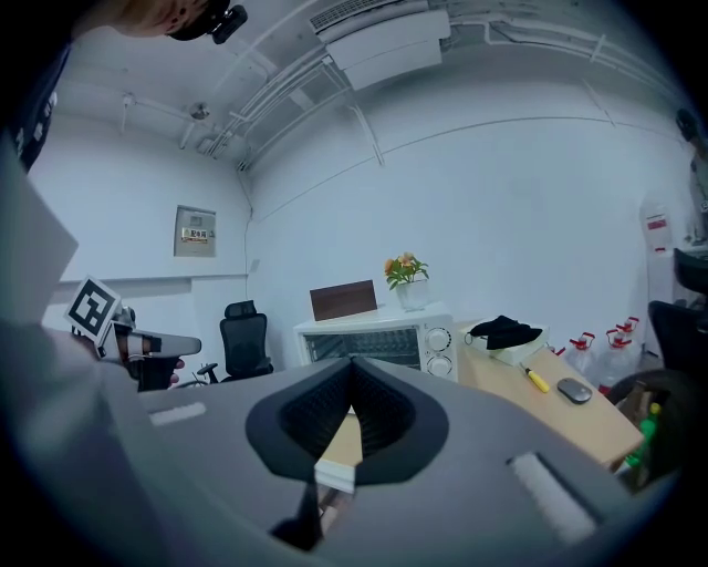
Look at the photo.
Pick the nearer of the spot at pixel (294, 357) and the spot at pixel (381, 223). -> The spot at pixel (381, 223) is in front.
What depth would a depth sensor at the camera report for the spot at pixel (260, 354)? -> Looks like 1.40 m.
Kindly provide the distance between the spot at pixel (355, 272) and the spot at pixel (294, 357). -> The distance is about 1.20 m.
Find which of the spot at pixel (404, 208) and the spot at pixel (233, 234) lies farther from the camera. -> The more distant is the spot at pixel (233, 234).
